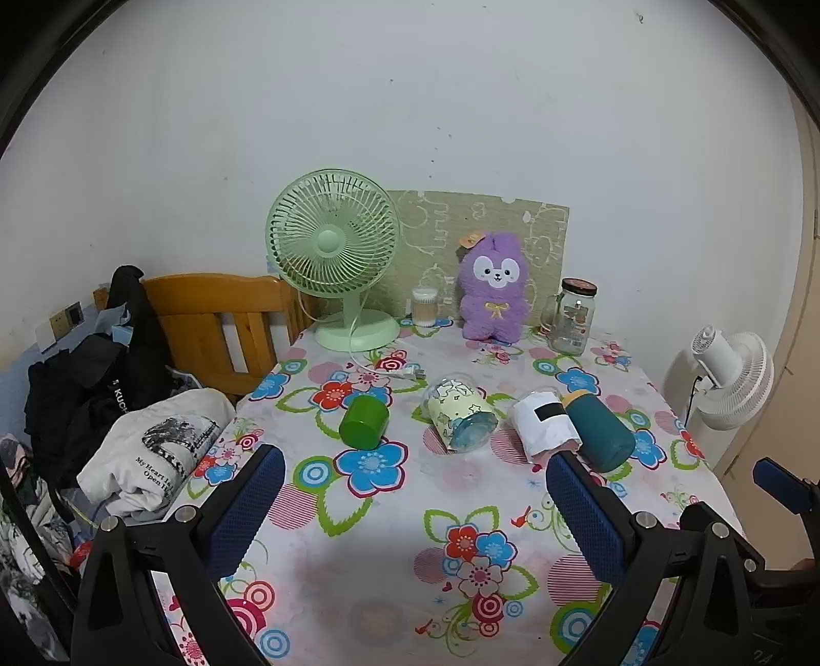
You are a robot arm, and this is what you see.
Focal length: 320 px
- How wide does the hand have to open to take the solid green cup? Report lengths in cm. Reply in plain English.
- I'd say 4.9cm.
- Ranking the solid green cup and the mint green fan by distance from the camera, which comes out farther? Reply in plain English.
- Probably the mint green fan.
